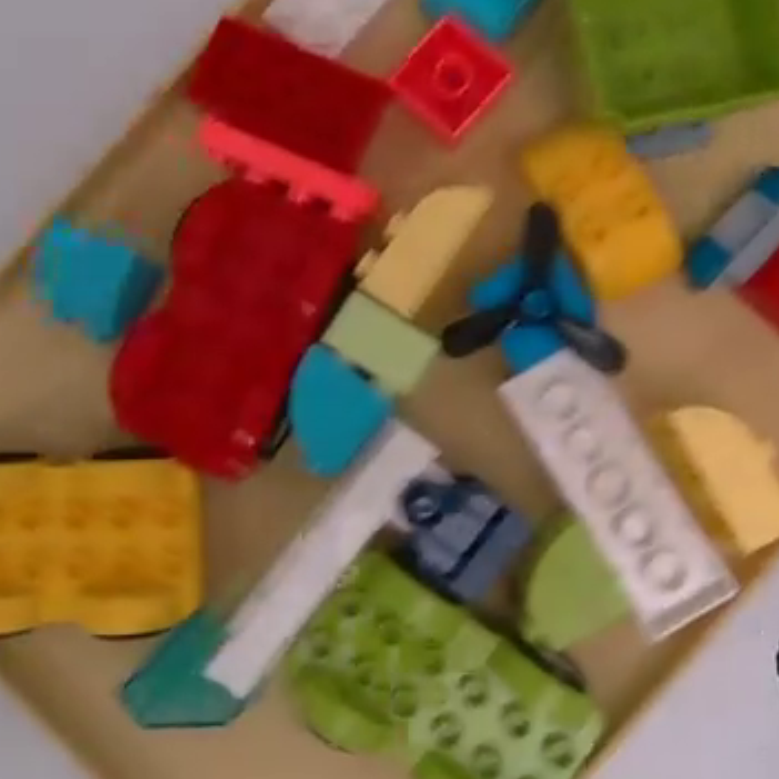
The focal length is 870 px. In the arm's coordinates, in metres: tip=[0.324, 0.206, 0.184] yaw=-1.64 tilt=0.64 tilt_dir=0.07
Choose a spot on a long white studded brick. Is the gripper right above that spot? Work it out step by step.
Long white studded brick: pixel (620, 484)
Spot straight below the gripper: (417, 537)
Offset right in the picture ≈ 0.066 m
Offset up in the picture ≈ 0.016 m
Picture right, in the arm's axes = (cos(yaw), sin(yaw)) = (cos(-1.64), sin(-1.64)) = (-0.069, -0.998)
Picture up, in the arm's axes = (-sin(yaw), cos(yaw)) = (0.998, -0.069)
Move = offset right × picture right + offset up × picture up = 0.066 × (-0.069, -0.998) + 0.016 × (0.998, -0.069) = (0.011, -0.067) m
Goal = tip + move = (0.324, 0.206) + (0.011, -0.067) = (0.335, 0.139) m
Length of the move = √(0.011² + (-0.067)²) = 0.068 m
Lined up (within 0.02 m)? 0.068 ≥ 0.02, so no
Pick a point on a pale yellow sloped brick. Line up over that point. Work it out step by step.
Pale yellow sloped brick: pixel (425, 249)
Spot straight below the gripper: (417, 537)
Offset right in the picture ≈ 0.004 m
Offset up in the picture ≈ 0.092 m
Picture right, in the arm's axes = (cos(yaw), sin(yaw)) = (cos(-1.64), sin(-1.64)) = (-0.069, -0.998)
Picture up, in the arm's axes = (-sin(yaw), cos(yaw)) = (0.998, -0.069)
Move = offset right × picture right + offset up × picture up = 0.004 × (-0.069, -0.998) + 0.092 × (0.998, -0.069) = (0.092, -0.010) m
Goal = tip + move = (0.324, 0.206) + (0.092, -0.010) = (0.416, 0.196) m
Length of the move = √(0.092² + (-0.010)²) = 0.093 m
Already lined up (within 0.02 m)? 0.093 ≥ 0.02, so no
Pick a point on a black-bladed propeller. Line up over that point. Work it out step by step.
Black-bladed propeller: pixel (535, 296)
Spot straight below the gripper: (417, 537)
Offset right in the picture ≈ 0.040 m
Offset up in the picture ≈ 0.077 m
Picture right, in the arm's axes = (cos(yaw), sin(yaw)) = (cos(-1.64), sin(-1.64)) = (-0.069, -0.998)
Picture up, in the arm's axes = (-sin(yaw), cos(yaw)) = (0.998, -0.069)
Move = offset right × picture right + offset up × picture up = 0.040 × (-0.069, -0.998) + 0.077 × (0.998, -0.069) = (0.074, -0.045) m
Goal = tip + move = (0.324, 0.206) + (0.074, -0.045) = (0.398, 0.161) m
Length of the move = √(0.074² + (-0.045)²) = 0.087 m
Already lined up (within 0.02 m)? 0.087 ≥ 0.02, so no
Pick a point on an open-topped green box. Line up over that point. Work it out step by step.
Open-topped green box: pixel (682, 14)
Spot straight below the gripper: (417, 537)
Offset right in the picture ≈ 0.088 m
Offset up in the picture ≈ 0.164 m
Picture right, in the arm's axes = (cos(yaw), sin(yaw)) = (cos(-1.64), sin(-1.64)) = (-0.069, -0.998)
Picture up, in the arm's axes = (-sin(yaw), cos(yaw)) = (0.998, -0.069)
Move = offset right × picture right + offset up × picture up = 0.088 × (-0.069, -0.998) + 0.164 × (0.998, -0.069) = (0.158, -0.099) m
Goal = tip + move = (0.324, 0.206) + (0.158, -0.099) = (0.482, 0.107) m
Length of the move = √(0.158² + (-0.099)²) = 0.186 m
Already lined up (within 0.02 m)? 0.186 ≥ 0.02, so no
